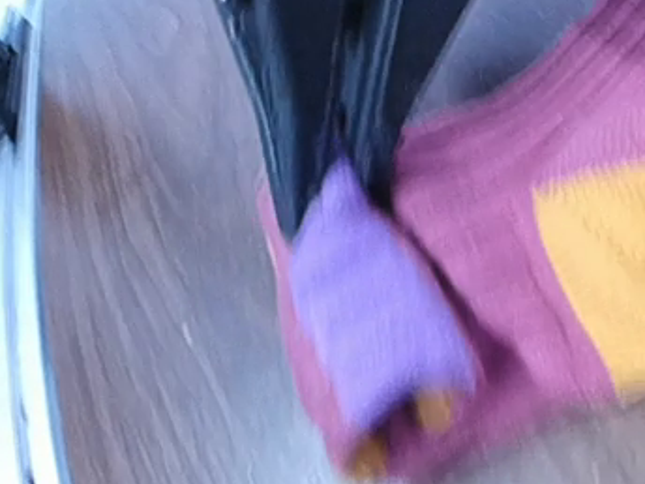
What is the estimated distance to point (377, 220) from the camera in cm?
12.8

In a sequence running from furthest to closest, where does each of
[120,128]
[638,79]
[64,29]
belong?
1. [64,29]
2. [120,128]
3. [638,79]

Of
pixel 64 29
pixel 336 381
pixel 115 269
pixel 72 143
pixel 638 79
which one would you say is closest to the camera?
pixel 336 381

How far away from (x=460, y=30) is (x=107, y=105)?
0.583 feet

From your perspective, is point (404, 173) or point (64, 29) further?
point (64, 29)

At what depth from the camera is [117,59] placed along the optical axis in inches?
12.60

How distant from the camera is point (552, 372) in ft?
0.36

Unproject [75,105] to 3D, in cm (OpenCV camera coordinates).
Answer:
(-13.1, -7.2, 31.6)

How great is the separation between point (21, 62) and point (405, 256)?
0.40 metres

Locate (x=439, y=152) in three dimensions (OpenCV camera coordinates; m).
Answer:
(0.027, -0.021, 0.144)

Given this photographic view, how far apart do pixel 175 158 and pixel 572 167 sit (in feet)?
0.49

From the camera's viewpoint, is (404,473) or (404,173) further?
(404,173)

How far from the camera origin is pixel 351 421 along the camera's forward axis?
0.10 m

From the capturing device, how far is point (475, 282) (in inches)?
4.74

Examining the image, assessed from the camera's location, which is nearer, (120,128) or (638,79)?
(638,79)

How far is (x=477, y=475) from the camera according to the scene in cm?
11.3

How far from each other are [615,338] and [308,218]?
66mm

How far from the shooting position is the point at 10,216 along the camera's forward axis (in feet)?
0.94

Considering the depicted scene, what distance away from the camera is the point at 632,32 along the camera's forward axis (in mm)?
141

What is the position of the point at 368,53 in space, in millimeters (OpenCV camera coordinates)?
(9, -39, 126)

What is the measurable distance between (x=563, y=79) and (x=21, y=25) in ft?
1.56

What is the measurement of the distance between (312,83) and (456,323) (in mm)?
53

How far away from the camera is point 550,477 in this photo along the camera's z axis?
105 mm
